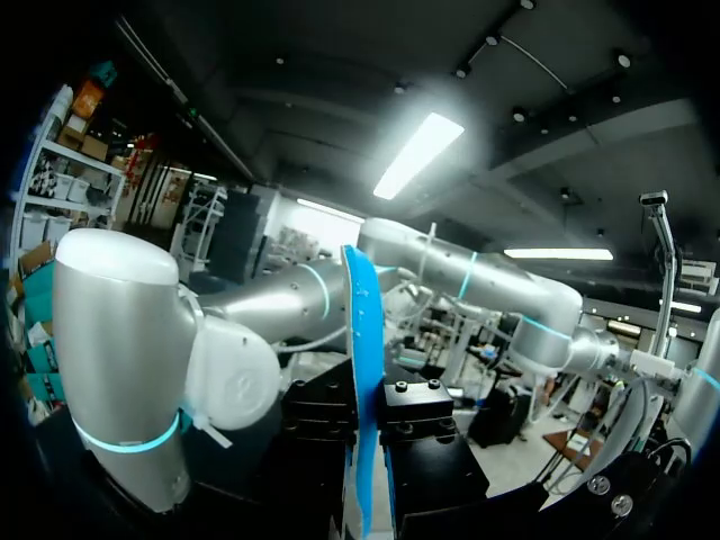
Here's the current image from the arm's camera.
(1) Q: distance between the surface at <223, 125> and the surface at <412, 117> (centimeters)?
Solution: 290.4 centimeters
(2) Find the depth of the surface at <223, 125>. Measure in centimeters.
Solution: 270.2 centimeters
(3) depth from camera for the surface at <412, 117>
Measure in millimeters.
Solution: 2144 millimeters
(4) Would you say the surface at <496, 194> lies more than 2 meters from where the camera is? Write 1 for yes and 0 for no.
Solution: 1
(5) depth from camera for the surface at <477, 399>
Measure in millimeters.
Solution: 2000 millimeters
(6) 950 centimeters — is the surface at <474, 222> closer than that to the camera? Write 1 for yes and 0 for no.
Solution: 1
